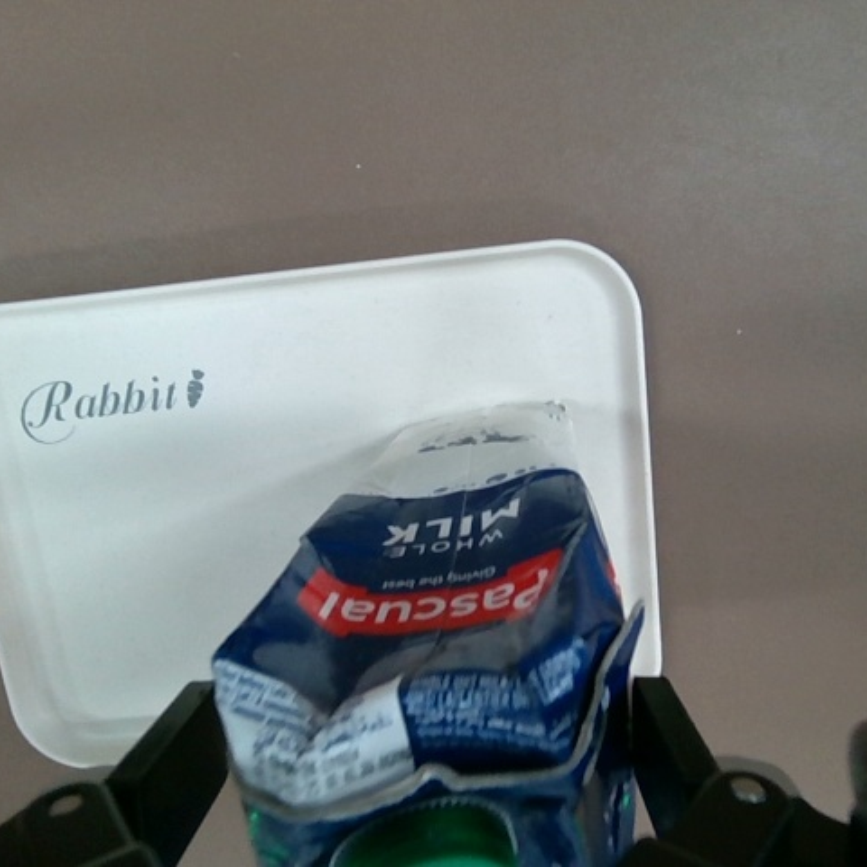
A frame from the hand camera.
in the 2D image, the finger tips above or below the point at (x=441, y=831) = above
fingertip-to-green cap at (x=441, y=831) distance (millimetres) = 61
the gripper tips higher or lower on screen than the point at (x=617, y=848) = higher
